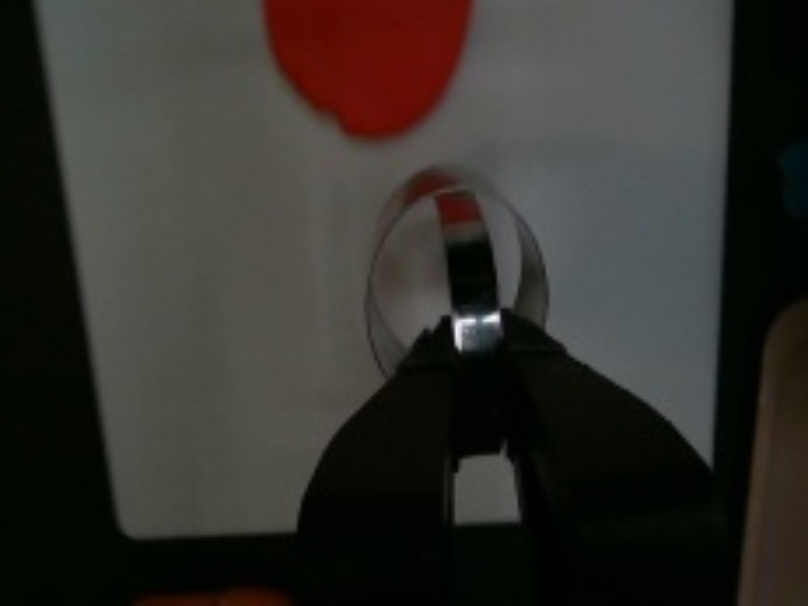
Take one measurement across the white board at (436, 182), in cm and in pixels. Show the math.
Physical size: about 26.0 cm
Edge pixels: (64, 182), (725, 182)
Size in the image = 725 - 64 = 661 px
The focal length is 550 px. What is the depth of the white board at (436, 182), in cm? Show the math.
Depth = focal length * physical size / size in the image = 550 * 26.0 / 661 = 21.6 cm
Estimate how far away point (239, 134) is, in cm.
21.1
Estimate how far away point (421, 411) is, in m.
0.095
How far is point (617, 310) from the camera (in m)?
0.223
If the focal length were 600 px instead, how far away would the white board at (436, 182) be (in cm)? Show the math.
Depth = focal length * physical size / size in the image = 600 * 26.0 / 661 = 23.6 cm
